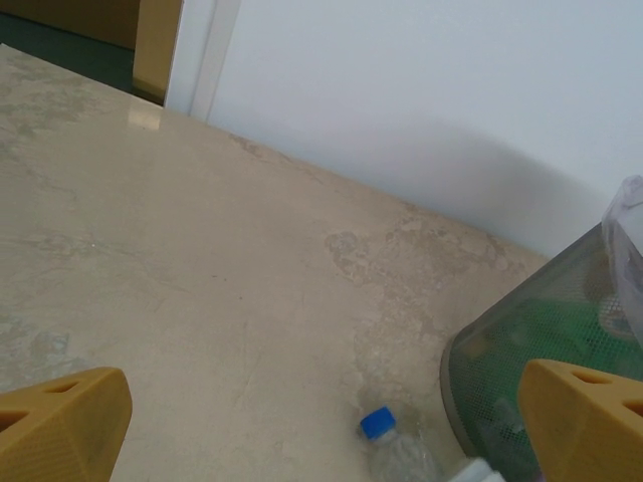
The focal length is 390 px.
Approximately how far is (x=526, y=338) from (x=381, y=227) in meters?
0.26

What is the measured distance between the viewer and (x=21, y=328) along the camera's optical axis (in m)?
0.30

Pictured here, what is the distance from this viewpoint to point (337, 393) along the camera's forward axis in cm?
38.4

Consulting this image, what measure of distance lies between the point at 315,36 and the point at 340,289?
317 millimetres

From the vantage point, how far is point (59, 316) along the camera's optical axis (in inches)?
12.63

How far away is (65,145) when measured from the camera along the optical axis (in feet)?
1.40

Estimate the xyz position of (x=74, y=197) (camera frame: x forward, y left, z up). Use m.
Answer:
(0.394, 0.246, 0.042)

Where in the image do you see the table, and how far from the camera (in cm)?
[201, 251], 41.9 cm

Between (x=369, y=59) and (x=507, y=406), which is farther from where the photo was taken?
(x=369, y=59)

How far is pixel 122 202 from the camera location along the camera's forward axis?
413mm

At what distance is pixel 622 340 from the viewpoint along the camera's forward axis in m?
0.28

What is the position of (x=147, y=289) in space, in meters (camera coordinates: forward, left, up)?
(0.367, 0.160, -0.048)

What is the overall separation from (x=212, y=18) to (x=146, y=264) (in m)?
0.31

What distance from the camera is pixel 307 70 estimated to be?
52.2cm

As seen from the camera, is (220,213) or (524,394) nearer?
(524,394)

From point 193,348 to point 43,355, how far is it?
113 millimetres

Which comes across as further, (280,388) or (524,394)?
(280,388)

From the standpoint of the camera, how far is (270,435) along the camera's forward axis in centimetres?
33.4
